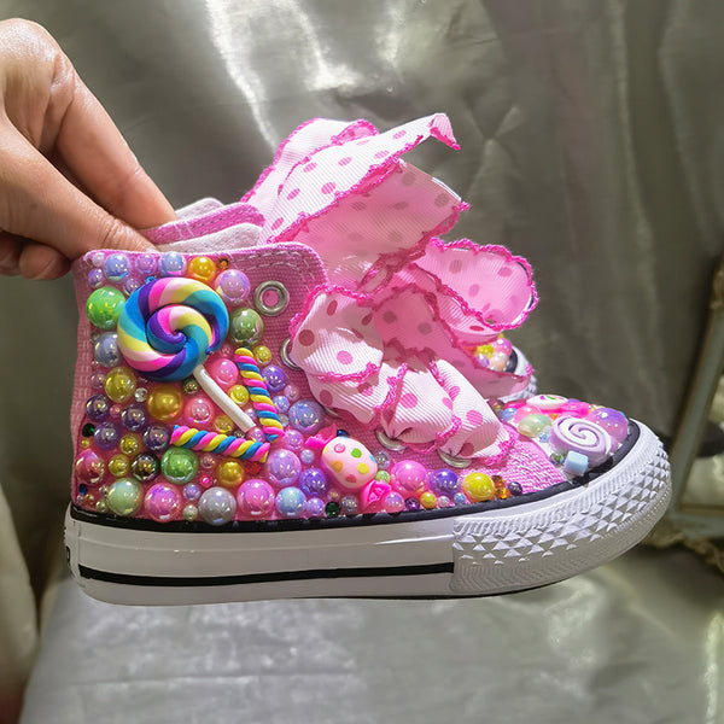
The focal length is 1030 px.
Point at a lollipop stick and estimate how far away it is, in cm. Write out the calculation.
Pixel: (222, 398)
Opposite edges: (194, 368), (250, 428)
Apparent span = sqrt((250 - 194)**2 + (428 - 368)**2) = 82 px
Actual span ~ 2.3 cm
Distance from the camera = focal length * actual span / apparent span = 1030 * 2.3 / 82 = 28.9 cm
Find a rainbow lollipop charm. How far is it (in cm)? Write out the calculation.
Pixel: (176, 336)
Opposite edges: (140, 288), (247, 428)
Apparent span = sqrt((247 - 140)**2 + (428 - 288)**2) = 176 px
Actual span ~ 4.8 cm
Distance from the camera = focal length * actual span / apparent span = 1030 * 4.8 / 176 = 28.1 cm
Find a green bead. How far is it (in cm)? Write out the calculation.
Pixel: (105, 308)
Opposite edges: (98, 327), (112, 287)
Apparent span = sqrt((112 - 98)**2 + (327 - 287)**2) = 42 px
Actual span ~ 1.2 cm
Distance from the camera = focal length * actual span / apparent span = 1030 * 1.2 / 42 = 29.4 cm
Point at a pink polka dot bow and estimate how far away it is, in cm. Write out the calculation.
Pixel: (395, 287)
Opposite edges: (320, 121), (472, 456)
Apparent span = sqrt((472 - 320)**2 + (456 - 121)**2) = 368 px
Actual span ~ 11.0 cm
Distance from the camera = focal length * actual span / apparent span = 1030 * 11.0 / 368 = 30.8 cm
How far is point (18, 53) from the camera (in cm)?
29.4
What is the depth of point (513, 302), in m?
0.349
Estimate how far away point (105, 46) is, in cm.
40.4
